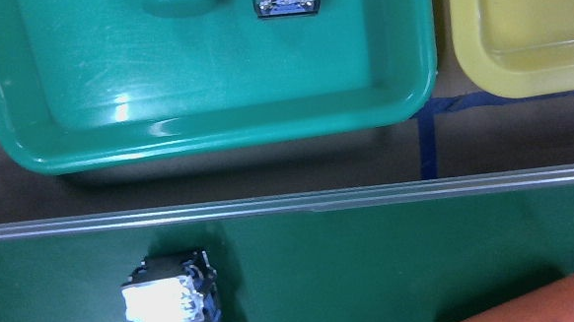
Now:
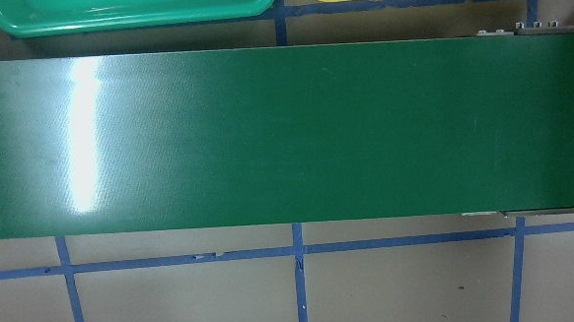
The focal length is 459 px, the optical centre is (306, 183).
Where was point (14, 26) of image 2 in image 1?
[39, 159]
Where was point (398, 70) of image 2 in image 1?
out of view
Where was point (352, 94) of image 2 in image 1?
out of view
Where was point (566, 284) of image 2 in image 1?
out of view
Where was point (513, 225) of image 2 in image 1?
out of view
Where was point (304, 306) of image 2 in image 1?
out of view
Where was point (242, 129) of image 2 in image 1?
[395, 315]
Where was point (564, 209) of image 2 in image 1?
out of view
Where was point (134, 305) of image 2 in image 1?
out of view
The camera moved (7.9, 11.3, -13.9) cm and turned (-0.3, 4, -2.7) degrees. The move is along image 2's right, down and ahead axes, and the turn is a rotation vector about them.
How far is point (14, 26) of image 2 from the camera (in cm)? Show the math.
Same point in image 1: (39, 159)
Lens distortion: small
Without the rotation = (39, 159) rotated by (0.3, -4, 2.7) degrees = (-4, 142)
Shift in y = 142 - 26 = 116 px
Pixels from centre = 142 - 183 = -41 px
Depth = (focal length * move down - pixels from centre * move ahead) / shift = (459 * 11.3 - (-41) * (-13.9)) / 116 = (5186.7 - 569.9) / 116 = 4616.8 / 116 = 39.8 cm
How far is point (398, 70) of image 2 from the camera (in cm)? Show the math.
Same point in image 1: out of view, so can't triangulate
Depth by eye ≈ 36.9 cm
